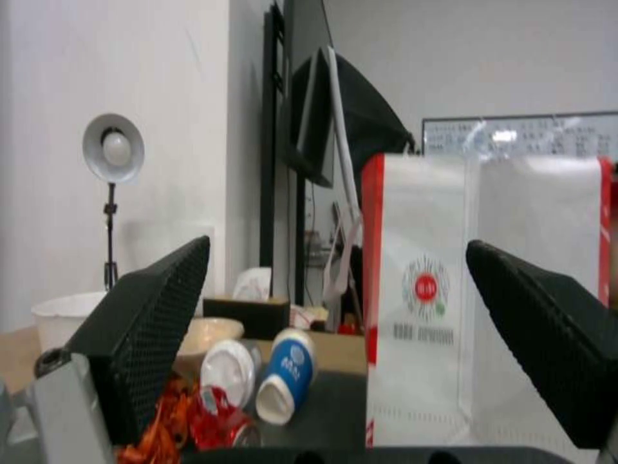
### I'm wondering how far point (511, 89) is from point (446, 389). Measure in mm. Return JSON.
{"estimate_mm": 3021}

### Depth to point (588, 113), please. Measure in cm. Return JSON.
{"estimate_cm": 251.9}

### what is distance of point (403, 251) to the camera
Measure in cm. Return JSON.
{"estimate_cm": 29.7}

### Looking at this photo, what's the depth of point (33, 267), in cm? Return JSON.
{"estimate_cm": 109.0}

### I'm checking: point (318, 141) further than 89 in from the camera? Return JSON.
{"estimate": false}

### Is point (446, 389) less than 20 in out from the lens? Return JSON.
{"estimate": true}

